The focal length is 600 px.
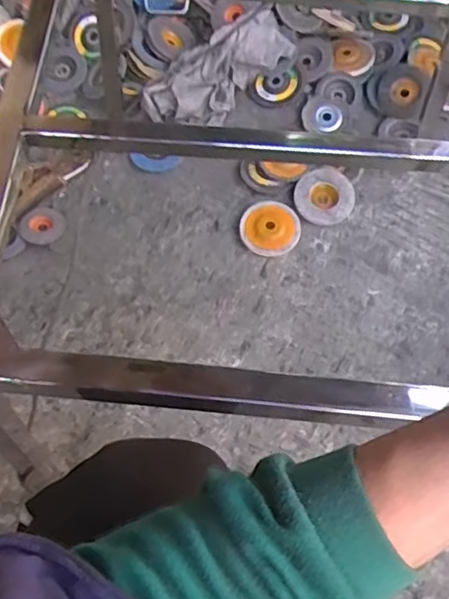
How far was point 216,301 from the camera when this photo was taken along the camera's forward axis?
3.063 feet

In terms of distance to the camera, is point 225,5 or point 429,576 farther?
point 225,5

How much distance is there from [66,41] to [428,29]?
0.687 m

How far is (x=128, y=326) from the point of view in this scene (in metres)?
0.910

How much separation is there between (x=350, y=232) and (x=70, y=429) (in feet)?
1.768

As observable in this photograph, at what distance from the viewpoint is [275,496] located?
251 mm

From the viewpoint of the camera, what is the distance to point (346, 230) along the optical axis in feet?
3.254

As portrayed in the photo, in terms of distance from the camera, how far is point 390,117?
3.587 feet

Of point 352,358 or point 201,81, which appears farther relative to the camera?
point 201,81

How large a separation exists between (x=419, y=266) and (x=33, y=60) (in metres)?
0.676

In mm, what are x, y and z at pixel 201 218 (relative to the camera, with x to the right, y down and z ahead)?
(-38, -135, 998)

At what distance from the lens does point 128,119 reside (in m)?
1.037

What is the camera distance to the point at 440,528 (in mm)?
238

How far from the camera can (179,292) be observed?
93.9 cm

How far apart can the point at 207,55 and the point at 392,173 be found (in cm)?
38.2

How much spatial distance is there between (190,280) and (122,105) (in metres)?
0.312

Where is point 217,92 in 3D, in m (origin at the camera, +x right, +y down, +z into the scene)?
(-0.014, -0.362, 1.064)

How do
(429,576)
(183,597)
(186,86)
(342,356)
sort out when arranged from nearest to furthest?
1. (183,597)
2. (429,576)
3. (342,356)
4. (186,86)

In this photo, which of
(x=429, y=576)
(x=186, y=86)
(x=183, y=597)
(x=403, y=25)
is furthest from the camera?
(x=403, y=25)

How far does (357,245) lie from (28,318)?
53.4cm

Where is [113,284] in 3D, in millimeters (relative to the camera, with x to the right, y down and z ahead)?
(-176, -23, 938)

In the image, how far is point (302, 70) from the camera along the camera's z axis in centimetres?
111.4

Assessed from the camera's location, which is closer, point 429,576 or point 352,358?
point 429,576
